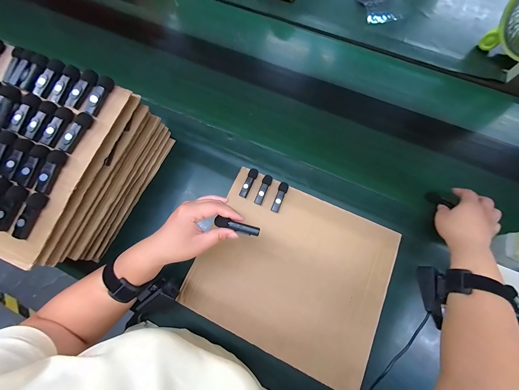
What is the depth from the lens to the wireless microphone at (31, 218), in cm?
31.0
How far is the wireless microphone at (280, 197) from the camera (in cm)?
45.5
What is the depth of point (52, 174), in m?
0.311
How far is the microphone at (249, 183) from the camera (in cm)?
46.5
